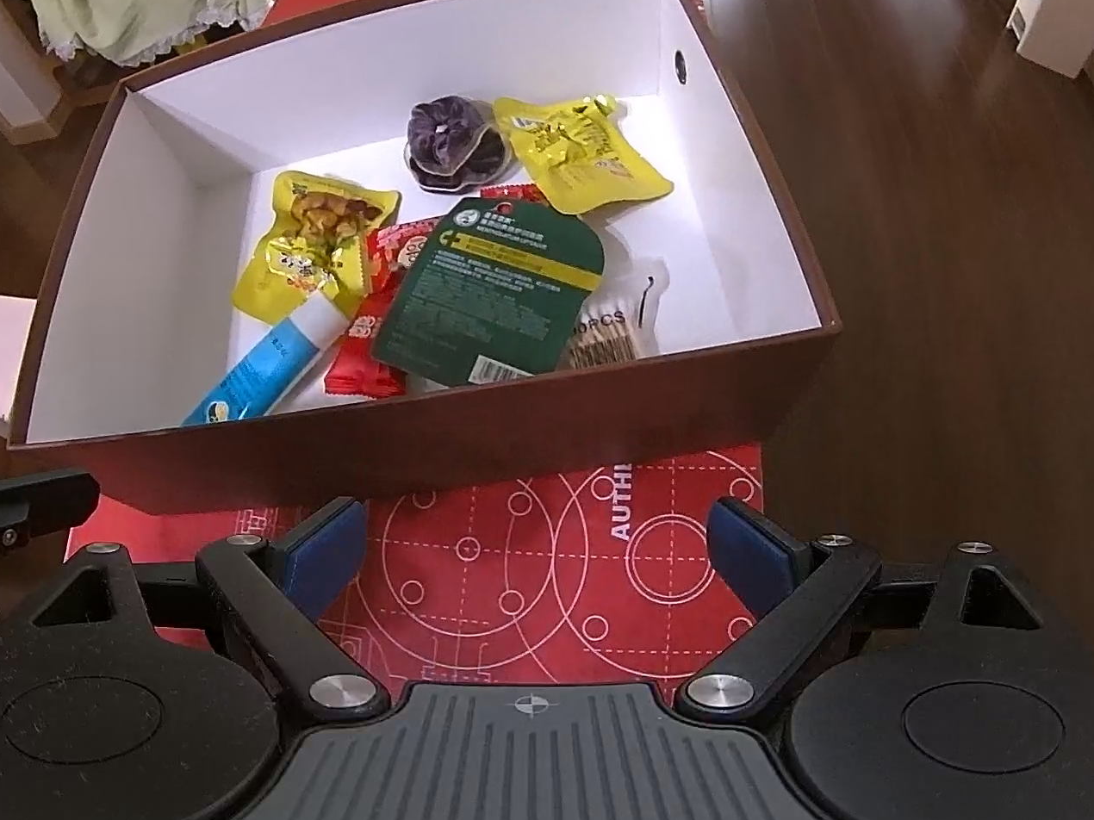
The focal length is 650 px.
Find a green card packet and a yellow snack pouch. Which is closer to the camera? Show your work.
Green card packet: at (487, 305), depth ~ 30.6 cm
Yellow snack pouch: at (577, 158), depth ~ 35.7 cm
Compare the depths: 30.6 < 35.7
Answer: green card packet
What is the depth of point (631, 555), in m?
0.280
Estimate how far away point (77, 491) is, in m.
0.146
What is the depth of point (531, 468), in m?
0.285
